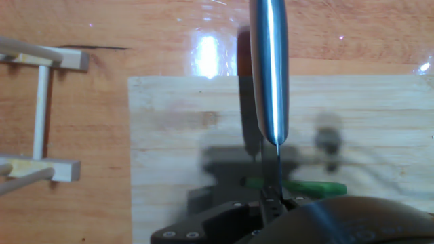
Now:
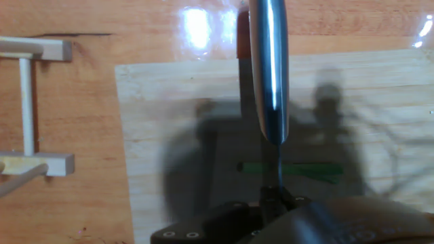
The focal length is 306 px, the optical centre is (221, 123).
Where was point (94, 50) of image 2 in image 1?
[110, 62]
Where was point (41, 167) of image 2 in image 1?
[47, 170]
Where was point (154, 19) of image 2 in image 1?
[168, 37]
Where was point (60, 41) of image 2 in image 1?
[79, 51]
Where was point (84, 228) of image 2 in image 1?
[83, 239]
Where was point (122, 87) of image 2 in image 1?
[133, 97]
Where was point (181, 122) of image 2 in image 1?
[187, 134]
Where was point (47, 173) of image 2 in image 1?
[53, 178]
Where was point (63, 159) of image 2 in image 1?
[69, 165]
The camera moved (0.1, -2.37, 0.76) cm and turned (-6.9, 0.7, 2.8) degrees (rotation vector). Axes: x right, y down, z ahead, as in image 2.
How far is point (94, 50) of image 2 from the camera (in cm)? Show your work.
Same point in image 1: (110, 62)
Lens distortion: small
Corrected for the turn = (110, 62) rotated by (6.9, -0.7, -2.8) degrees = (98, 28)
Disparity in y = 28 - 50 = -22 px
Pixels from centre = 28 - 123 = -95 px
Depth = (focal length × move down - pixels from centre × move ahead) / disparity = (306 × (-2.37) - (-95) × 0.76) / (-22) = (-725.22 - (-72.2)) / (-22) = -653.02 / (-22) = 29.7 cm
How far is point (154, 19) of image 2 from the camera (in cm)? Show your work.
Same point in image 1: (168, 37)
Lens distortion: small
Corrected for the turn = (168, 37) rotated by (6.9, -0.7, -2.8) degrees = (157, -2)
Disparity in y = -2 - 19 = -21 px
Pixels from centre = -2 - 123 = -125 px
Depth = (focal length × move down - pixels from centre × move ahead) / disparity = (306 × (-2.37) - (-125) × 0.76) / (-21) = (-725.22 - (-95)) / (-21) = -630.22 / (-21) = 30.0 cm
